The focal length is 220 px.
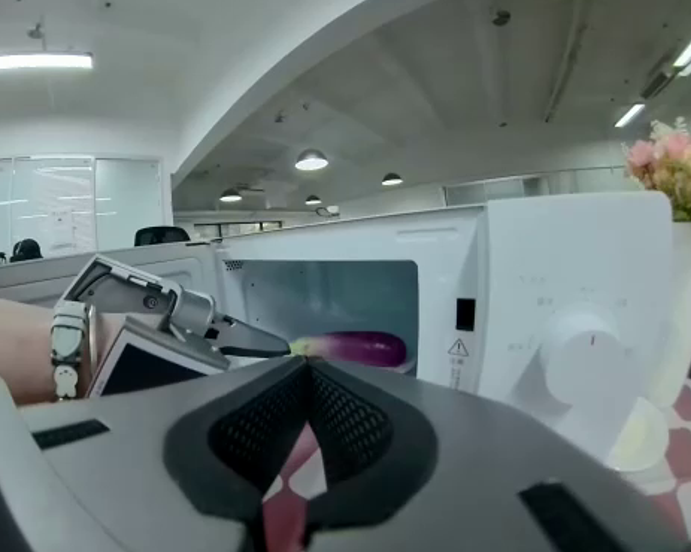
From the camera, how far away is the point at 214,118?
1559 millimetres

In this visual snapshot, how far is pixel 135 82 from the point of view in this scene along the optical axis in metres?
1.49

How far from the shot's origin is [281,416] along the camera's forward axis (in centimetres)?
8.6

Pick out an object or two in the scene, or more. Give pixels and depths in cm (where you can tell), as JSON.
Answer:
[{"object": "microwave", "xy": [551, 306]}, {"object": "small warning triangle", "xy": [458, 346], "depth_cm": 15.0}]

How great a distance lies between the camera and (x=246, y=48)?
1.16 m

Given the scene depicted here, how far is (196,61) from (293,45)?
6.183 ft

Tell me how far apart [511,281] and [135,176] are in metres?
3.67

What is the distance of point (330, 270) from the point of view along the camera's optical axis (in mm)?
521

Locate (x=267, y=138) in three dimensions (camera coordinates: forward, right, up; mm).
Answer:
(3546, -1396, 2567)

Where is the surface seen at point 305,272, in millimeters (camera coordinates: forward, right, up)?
(486, -88, 7)

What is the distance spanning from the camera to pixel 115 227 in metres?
1.99

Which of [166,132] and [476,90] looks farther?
[476,90]

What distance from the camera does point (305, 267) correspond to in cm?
48.4

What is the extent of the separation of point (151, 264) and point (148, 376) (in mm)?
226

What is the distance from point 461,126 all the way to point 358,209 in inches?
128.78

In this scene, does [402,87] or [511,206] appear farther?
[402,87]

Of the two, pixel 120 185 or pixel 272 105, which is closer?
pixel 120 185

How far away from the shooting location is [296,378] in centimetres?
9.6
